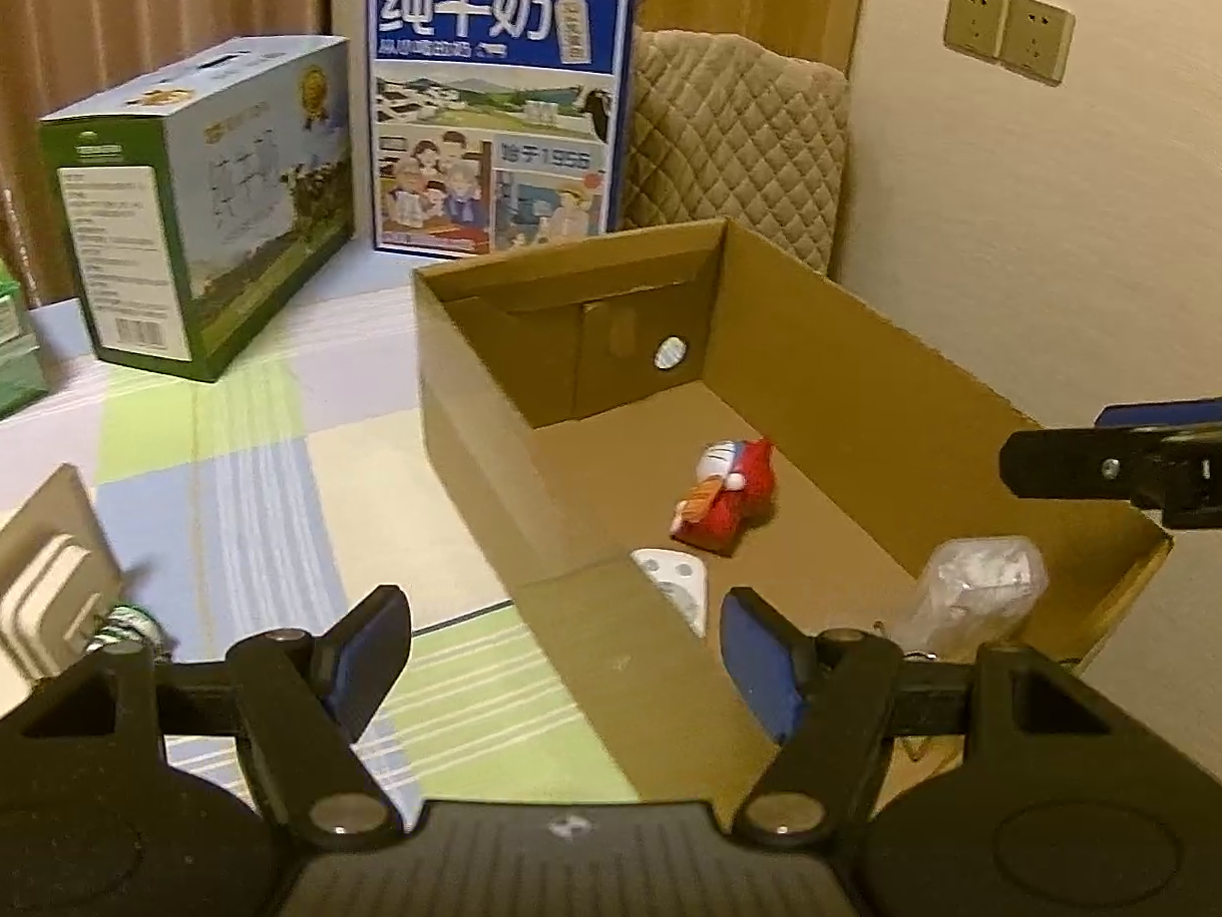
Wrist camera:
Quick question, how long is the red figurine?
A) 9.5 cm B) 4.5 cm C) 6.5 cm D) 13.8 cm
C)
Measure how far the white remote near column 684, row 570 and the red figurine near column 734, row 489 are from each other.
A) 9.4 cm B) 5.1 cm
B)
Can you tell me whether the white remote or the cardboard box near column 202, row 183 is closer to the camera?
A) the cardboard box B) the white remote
B)
